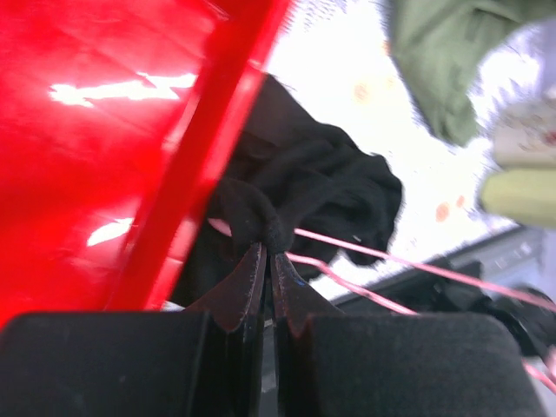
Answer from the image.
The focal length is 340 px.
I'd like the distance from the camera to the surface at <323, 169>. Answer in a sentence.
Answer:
Relative to the camera, the surface at <323, 169> sits at a depth of 12.3 in.
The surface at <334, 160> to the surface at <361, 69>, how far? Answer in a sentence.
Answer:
distance from the surface at <334, 160> to the surface at <361, 69> is roughly 5.0 in
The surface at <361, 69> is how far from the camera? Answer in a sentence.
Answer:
The image puts the surface at <361, 69> at a depth of 14.7 in.
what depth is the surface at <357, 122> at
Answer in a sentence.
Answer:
From the lens, the surface at <357, 122> is about 15.0 in away.
